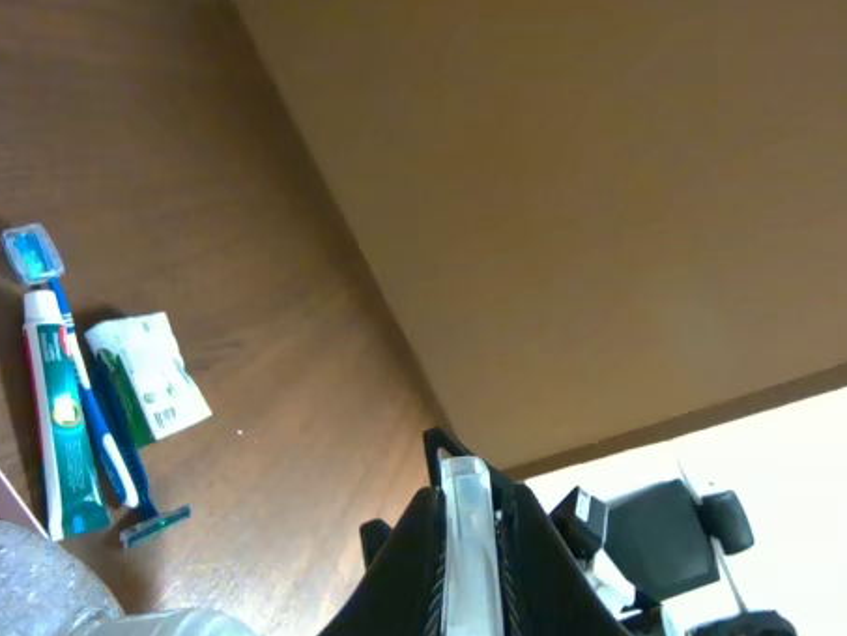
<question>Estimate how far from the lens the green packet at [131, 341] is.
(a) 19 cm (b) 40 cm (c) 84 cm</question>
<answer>b</answer>
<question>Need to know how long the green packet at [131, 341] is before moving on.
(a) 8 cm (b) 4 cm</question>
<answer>a</answer>
